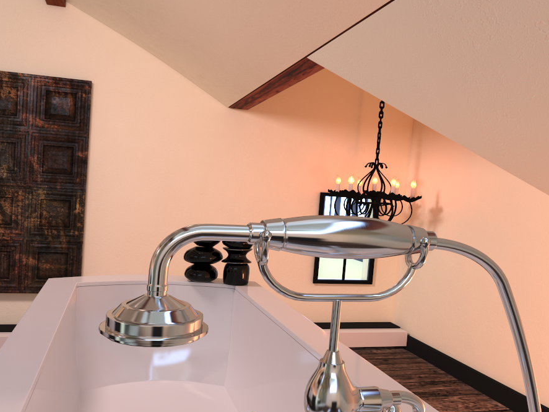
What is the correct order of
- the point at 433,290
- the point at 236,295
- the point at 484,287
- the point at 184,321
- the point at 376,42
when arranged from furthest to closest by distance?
1. the point at 433,290
2. the point at 484,287
3. the point at 236,295
4. the point at 376,42
5. the point at 184,321

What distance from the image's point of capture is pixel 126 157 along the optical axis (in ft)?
11.2

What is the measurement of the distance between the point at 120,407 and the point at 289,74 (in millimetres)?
1532

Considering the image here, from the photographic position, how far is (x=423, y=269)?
3.67m

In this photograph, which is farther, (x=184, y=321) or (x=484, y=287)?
(x=484, y=287)

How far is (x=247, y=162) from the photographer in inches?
143

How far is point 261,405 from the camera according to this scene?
1.66m

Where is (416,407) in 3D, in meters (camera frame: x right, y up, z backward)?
(0.11, -0.16, -0.43)

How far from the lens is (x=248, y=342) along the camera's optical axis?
1890mm

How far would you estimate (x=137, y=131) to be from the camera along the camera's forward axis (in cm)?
343

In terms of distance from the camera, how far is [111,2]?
290 cm

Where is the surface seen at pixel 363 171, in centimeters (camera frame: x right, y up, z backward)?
(62, 24, -386)

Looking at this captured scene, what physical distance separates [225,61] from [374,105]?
1.46 meters

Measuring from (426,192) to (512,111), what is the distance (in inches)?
95.1

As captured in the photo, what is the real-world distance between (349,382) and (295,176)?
10.9 feet

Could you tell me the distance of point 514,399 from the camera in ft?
9.08

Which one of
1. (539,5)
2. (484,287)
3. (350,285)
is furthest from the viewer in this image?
(350,285)

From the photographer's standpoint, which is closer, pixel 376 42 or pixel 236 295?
pixel 376 42

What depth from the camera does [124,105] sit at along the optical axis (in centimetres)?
340

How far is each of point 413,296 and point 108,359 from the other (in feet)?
7.77

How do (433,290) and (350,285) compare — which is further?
(350,285)

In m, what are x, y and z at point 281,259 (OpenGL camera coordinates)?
(0.05, -0.37, -3.73)

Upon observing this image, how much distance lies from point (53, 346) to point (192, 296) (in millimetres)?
885
